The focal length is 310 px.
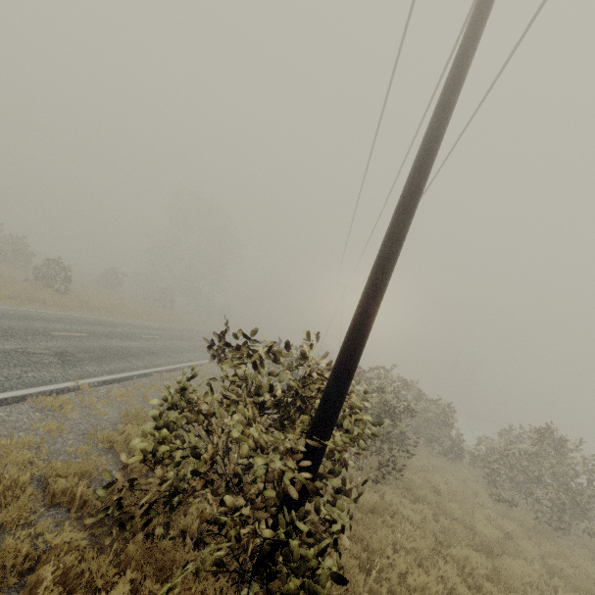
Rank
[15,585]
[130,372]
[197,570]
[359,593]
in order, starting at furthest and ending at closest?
[130,372] → [359,593] → [15,585] → [197,570]

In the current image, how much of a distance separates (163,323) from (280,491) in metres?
27.1

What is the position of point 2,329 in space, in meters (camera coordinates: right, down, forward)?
(-9.57, 1.04, 10.05)

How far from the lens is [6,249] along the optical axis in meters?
25.4

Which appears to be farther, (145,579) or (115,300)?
(115,300)

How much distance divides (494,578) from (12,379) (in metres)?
11.7

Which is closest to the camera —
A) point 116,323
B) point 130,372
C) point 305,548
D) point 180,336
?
point 305,548

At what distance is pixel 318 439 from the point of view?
11.6 ft

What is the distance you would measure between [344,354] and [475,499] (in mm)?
12009

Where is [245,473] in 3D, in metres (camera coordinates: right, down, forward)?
(-0.77, 2.59, 4.65)

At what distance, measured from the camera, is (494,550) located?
25.8ft

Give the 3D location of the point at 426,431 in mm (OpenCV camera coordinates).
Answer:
(6711, 6965, 16524)

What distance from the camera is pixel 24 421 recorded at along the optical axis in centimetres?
625

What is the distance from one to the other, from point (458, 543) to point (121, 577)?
25.4 ft

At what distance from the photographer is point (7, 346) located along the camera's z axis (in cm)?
890

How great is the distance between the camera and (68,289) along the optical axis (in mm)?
22269

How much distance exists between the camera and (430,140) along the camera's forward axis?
13.1 feet

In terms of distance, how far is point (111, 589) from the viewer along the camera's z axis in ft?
12.9

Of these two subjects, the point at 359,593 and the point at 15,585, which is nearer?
the point at 15,585

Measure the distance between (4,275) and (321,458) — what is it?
996 inches

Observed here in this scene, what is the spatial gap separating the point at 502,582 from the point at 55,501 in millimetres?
8608

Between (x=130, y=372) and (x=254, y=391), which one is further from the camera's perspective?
(x=130, y=372)
